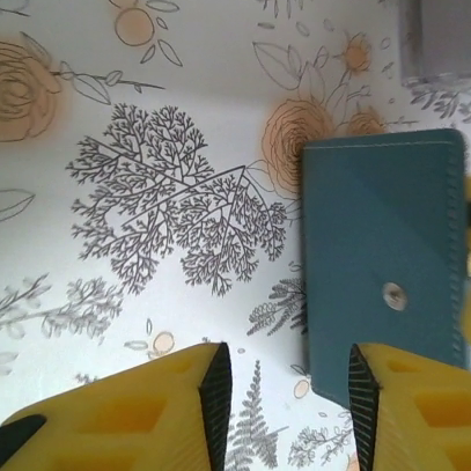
(1) Break down the path from the hand to the teal card holder at (384,194) into its three gripper-frame parts. Measure in cm. Number only. Use signs: + is right and down and forward.
Solution: +3.2, -0.8, +6.6
